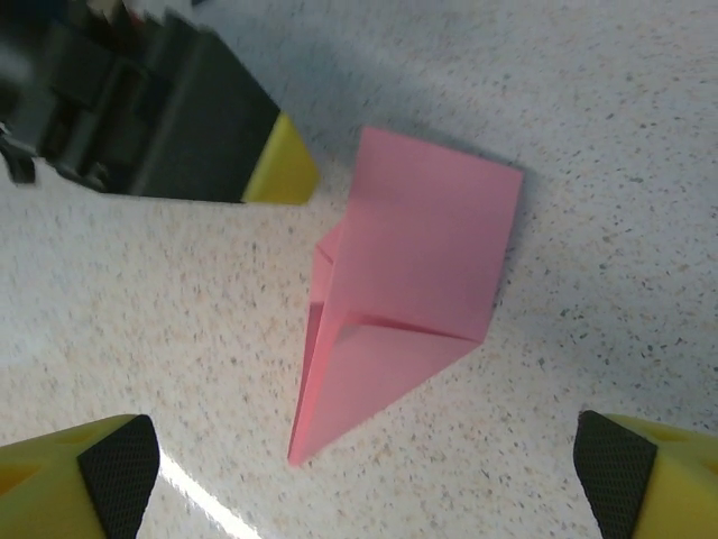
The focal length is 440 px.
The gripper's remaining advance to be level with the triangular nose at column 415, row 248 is 6 in.
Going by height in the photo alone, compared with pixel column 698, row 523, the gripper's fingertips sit higher.
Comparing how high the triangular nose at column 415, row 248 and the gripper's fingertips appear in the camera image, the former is higher.
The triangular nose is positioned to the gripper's right.
